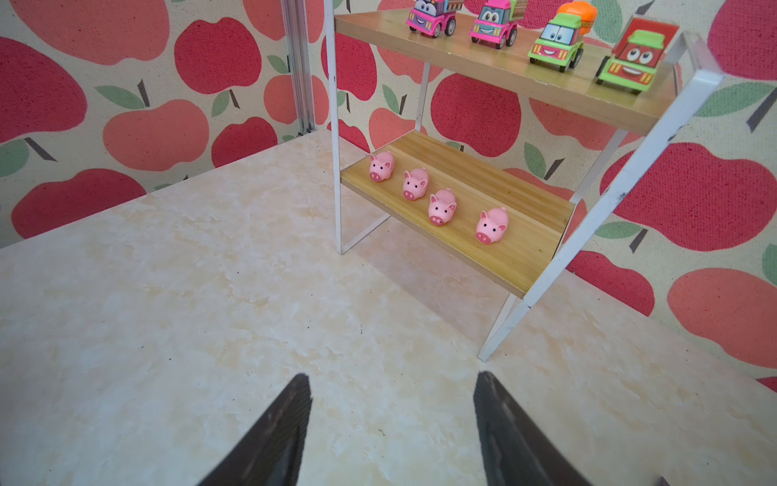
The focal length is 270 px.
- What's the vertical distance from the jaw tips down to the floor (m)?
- 0.285 meters.
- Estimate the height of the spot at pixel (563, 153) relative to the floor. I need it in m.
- 0.177 meters.
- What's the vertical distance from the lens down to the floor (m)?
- 0.387 meters.
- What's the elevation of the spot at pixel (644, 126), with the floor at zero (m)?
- 0.329 meters.
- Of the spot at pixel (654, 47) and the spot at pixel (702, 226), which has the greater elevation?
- The spot at pixel (654, 47).
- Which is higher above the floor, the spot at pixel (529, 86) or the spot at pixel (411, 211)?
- The spot at pixel (529, 86).
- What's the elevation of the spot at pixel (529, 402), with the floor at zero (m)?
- 0.000 meters.
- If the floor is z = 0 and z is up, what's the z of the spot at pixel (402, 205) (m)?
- 0.161 meters.
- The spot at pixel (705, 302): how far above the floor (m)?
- 0.057 meters.
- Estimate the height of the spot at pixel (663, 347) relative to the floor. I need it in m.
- 0.000 meters.
